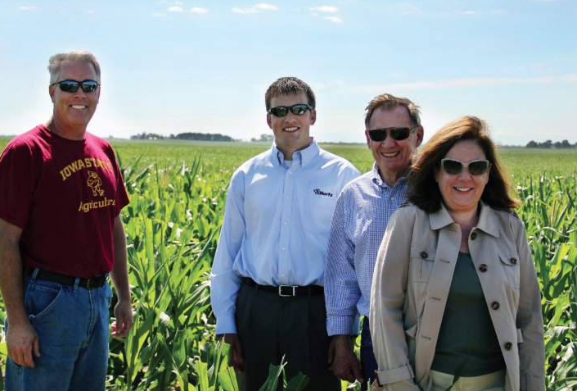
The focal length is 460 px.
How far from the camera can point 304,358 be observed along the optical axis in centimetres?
221

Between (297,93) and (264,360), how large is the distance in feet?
4.40

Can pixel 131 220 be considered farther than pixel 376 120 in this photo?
Yes

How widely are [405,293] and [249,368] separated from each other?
1.01 m

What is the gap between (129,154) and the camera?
32.0 m

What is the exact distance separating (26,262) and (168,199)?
3350 mm

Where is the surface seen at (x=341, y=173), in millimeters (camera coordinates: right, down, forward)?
(277, -115, 2381)

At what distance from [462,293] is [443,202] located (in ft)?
1.12

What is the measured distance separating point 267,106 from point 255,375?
1.38 m

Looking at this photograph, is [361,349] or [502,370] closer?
[502,370]

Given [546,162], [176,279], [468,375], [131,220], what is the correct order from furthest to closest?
[546,162]
[131,220]
[176,279]
[468,375]

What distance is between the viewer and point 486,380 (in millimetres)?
1581

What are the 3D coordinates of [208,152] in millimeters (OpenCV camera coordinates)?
(-8556, -4629, 48453)

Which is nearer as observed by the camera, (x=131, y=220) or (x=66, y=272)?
(x=66, y=272)

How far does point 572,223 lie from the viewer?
4733 mm

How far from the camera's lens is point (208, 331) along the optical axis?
9.61 ft

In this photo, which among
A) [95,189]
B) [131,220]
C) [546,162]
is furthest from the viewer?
[546,162]

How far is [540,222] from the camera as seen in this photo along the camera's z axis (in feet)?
15.7

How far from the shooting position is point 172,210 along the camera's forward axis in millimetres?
4793

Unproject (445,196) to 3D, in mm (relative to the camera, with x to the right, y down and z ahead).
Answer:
(574, 3, 1676)

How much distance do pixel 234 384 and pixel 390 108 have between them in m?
1.30

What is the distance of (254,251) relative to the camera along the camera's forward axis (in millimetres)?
2339

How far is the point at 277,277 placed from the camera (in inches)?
88.8
